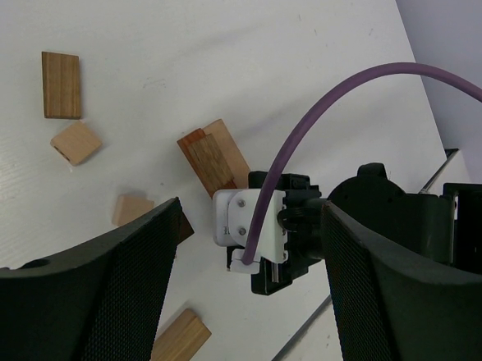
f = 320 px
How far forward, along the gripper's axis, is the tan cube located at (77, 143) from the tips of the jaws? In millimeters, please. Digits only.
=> 116
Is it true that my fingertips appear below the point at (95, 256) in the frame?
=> no
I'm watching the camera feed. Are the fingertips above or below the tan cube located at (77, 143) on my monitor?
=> below
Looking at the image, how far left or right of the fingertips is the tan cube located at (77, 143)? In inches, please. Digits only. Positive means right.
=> -6.4
